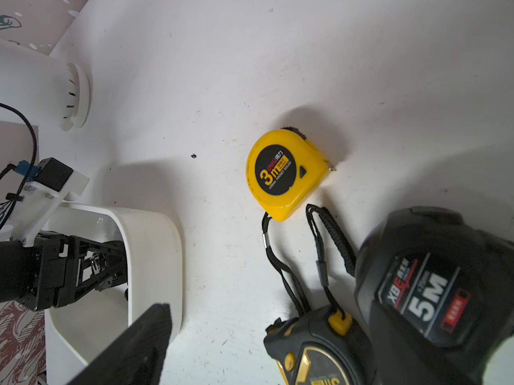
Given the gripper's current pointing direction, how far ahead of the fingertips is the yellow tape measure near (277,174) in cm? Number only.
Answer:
9.6
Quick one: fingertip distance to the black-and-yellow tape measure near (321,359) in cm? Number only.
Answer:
8.1
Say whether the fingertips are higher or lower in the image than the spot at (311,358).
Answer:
higher
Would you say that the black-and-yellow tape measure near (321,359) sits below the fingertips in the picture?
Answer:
yes
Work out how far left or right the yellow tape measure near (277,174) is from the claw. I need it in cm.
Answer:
right 0.5
